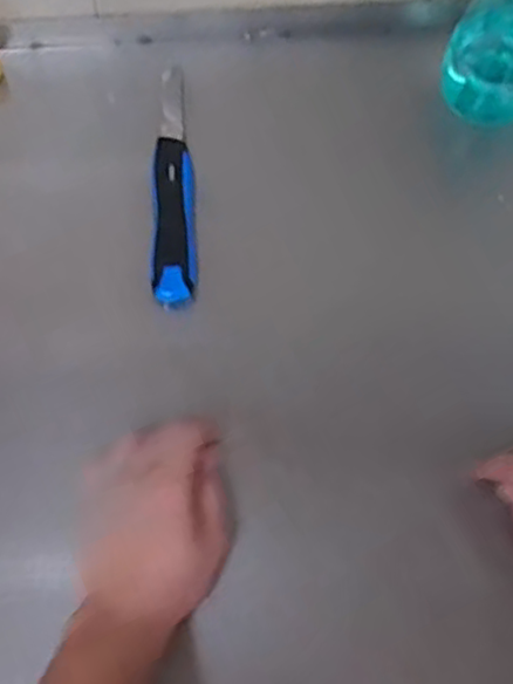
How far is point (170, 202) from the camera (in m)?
0.640
